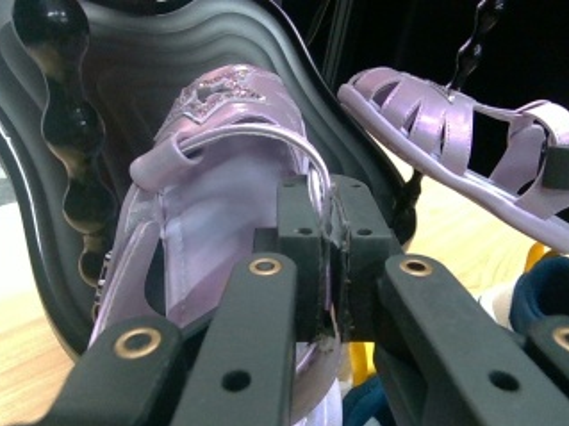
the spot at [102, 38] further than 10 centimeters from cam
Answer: yes
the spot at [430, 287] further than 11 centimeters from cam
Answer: no
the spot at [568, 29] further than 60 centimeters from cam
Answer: yes
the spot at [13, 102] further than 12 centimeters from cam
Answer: yes
